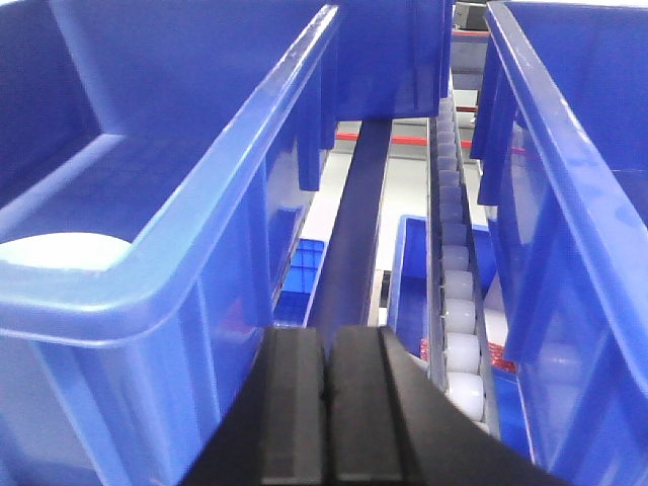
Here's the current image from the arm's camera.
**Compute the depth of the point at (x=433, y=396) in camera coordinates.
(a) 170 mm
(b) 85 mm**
b

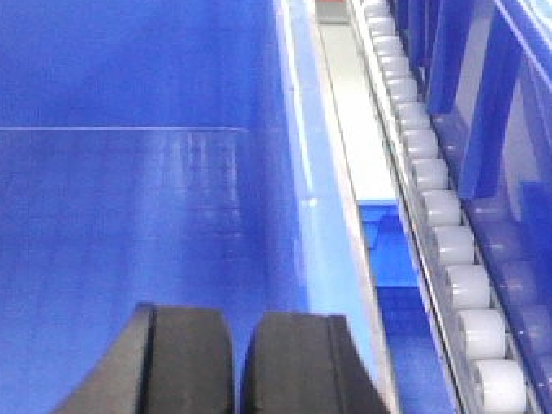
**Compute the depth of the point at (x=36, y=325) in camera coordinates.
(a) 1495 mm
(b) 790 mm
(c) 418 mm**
c

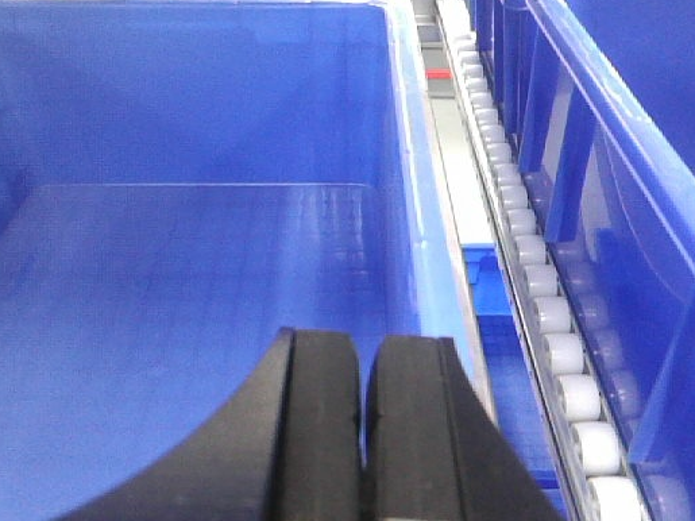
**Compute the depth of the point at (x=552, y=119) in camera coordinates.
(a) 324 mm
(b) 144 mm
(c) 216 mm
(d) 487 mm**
d

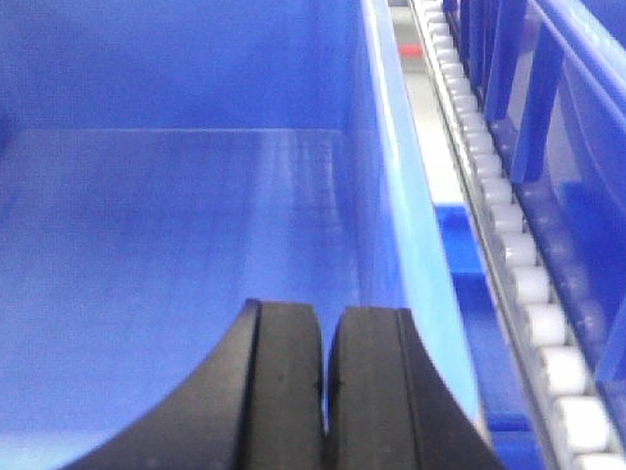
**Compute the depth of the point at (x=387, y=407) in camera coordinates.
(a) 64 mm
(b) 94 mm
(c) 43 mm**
b

